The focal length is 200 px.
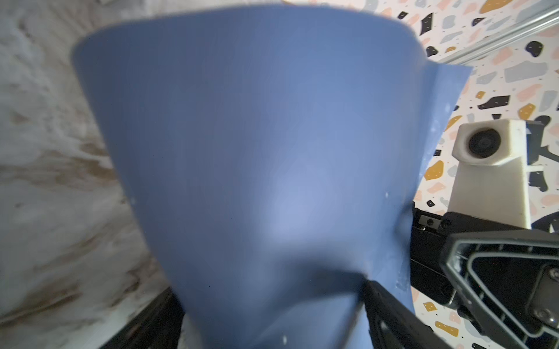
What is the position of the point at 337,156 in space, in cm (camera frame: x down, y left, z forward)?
(-0.8, -1.8, 5.6)

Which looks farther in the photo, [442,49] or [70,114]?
[442,49]

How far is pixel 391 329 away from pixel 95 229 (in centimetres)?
14.7

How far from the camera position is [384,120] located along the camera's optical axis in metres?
0.063

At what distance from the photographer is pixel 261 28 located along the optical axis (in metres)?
0.046

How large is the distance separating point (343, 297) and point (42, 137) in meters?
0.164

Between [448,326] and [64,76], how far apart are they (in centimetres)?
85.4

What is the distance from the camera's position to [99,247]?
0.351 ft

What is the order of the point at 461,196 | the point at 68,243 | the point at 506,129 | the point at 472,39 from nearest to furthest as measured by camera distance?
the point at 68,243, the point at 506,129, the point at 461,196, the point at 472,39

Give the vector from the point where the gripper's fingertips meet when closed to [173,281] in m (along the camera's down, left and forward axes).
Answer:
(-0.013, 0.042, -0.011)

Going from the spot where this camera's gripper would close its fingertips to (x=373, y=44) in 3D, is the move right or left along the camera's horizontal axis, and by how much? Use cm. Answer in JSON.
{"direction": "right", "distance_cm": 2.8}

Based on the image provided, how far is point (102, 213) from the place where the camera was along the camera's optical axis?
11.1 cm

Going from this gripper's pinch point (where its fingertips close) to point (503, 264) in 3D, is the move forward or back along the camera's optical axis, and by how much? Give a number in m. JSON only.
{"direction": "forward", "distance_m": 0.021}

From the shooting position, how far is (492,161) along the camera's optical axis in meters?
0.145

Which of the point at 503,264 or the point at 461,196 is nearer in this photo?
the point at 503,264

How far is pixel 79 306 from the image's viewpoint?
9.8cm

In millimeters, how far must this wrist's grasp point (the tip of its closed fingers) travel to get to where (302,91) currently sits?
86

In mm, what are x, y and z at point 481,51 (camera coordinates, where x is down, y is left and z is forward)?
(-336, -555, 528)

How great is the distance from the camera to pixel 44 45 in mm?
104

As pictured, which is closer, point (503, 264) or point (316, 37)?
point (316, 37)

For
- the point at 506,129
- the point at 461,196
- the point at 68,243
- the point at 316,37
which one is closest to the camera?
the point at 316,37

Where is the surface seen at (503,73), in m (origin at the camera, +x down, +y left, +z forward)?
(-0.274, -0.602, 0.517)

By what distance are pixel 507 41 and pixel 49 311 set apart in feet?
2.963

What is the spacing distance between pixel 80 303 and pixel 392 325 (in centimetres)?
14.3

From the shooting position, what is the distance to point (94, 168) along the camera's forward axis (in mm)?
111

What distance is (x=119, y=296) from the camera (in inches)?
4.32
